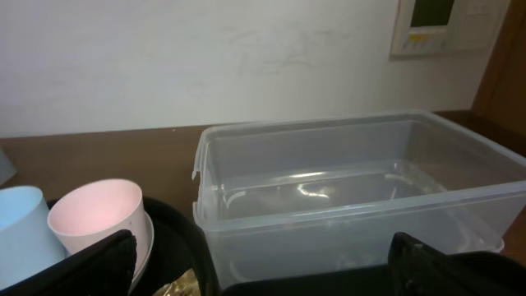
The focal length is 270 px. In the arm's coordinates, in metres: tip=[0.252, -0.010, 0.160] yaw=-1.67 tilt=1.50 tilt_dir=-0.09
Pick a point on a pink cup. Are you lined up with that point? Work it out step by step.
Pink cup: pixel (98, 215)
Where the gripper would land if lowered straight down: below the picture
Offset right in the picture ≈ -0.168 m
Offset up in the picture ≈ 0.132 m
Picture right, in the arm's axes = (cos(yaw), sin(yaw)) = (cos(-1.67), sin(-1.67)) = (-0.099, -0.995)
Picture up, in the arm's axes = (-sin(yaw), cos(yaw)) = (0.995, -0.099)
Move = offset right × picture right + offset up × picture up = -0.168 × (-0.099, -0.995) + 0.132 × (0.995, -0.099) = (0.148, 0.154) m
New position = tip + move = (0.252, -0.010) + (0.148, 0.154) = (0.400, 0.144) m
Distance to move = √(0.148² + 0.154²) = 0.214 m
Lined up (within 0.02 m)? 0.214 ≥ 0.02, so no
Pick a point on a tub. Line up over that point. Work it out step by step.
Tub: pixel (353, 189)
Where the gripper would land if lowered straight down: below the picture
Offset right in the picture ≈ 0.128 m
Offset up in the picture ≈ 0.254 m
Picture right, in the arm's axes = (cos(yaw), sin(yaw)) = (cos(-1.67), sin(-1.67)) = (-0.099, -0.995)
Picture up, in the arm's axes = (-sin(yaw), cos(yaw)) = (0.995, -0.099)
Move = offset right × picture right + offset up × picture up = 0.128 × (-0.099, -0.995) + 0.254 × (0.995, -0.099) = (0.240, -0.153) m
New position = tip + move = (0.252, -0.010) + (0.240, -0.153) = (0.492, -0.163) m
Distance to move = √(0.240² + (-0.153)²) = 0.285 m
Already lined up (within 0.02 m)? 0.285 ≥ 0.02, so no
